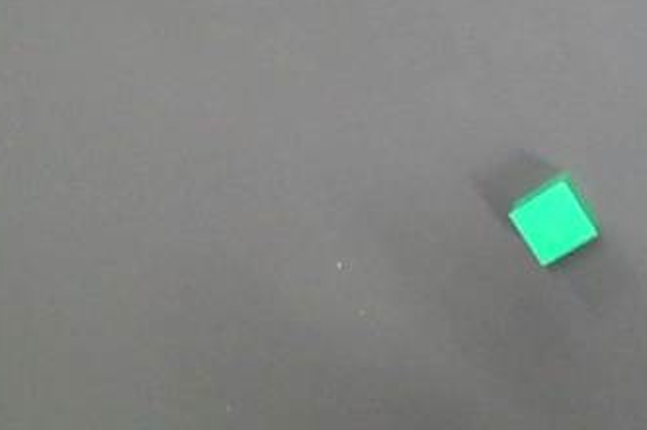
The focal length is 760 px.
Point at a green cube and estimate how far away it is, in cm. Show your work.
Pixel: (554, 217)
Edges: (524, 238), (585, 202)
Apparent span = √((585 - 524)² + (238 - 202)²) = 71 px
Real span ≈ 3.8 cm
Depth = focal length × real span / apparent span = 760 × 3.8 / 71 = 40.7 cm
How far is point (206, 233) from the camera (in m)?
0.508
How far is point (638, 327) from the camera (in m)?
0.454
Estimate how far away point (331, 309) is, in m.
0.502
